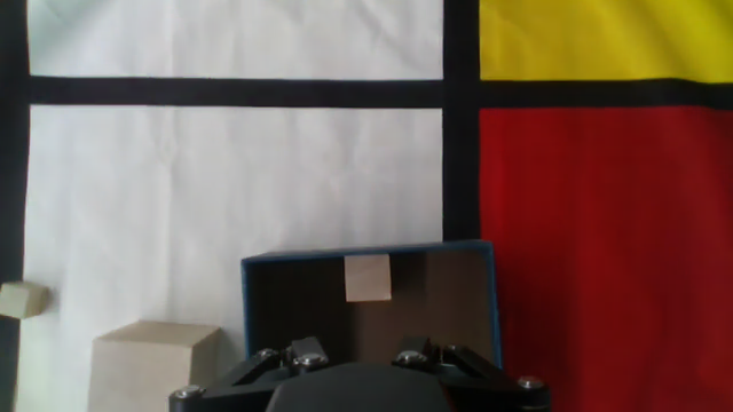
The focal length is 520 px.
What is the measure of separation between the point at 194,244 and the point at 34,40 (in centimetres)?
17.7

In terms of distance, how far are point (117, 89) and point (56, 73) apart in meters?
0.043

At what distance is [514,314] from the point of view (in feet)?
1.140

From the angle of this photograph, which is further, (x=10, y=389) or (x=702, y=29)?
(x=702, y=29)

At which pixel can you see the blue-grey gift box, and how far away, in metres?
(262,300), 0.335 metres

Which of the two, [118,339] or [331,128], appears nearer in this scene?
[118,339]

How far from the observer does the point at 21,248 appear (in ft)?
1.133

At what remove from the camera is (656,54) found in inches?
14.16

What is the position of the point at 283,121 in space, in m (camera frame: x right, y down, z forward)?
(-0.059, -0.055, 0.354)

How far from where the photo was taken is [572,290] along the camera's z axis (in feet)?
1.145

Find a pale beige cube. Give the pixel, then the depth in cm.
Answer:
(155, 361), 28.9 cm

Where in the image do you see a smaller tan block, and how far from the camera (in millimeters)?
[21, 300], 339 millimeters

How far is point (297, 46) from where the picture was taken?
35.7 cm

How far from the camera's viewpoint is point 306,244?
349 millimetres

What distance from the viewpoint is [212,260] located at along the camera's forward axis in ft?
1.140

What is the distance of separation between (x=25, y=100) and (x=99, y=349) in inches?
7.23

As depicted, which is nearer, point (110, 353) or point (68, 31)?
point (110, 353)

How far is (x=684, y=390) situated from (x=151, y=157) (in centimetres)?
39.0

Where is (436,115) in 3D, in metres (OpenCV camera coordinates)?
(0.046, -0.059, 0.355)

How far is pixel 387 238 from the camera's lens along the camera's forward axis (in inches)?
13.78
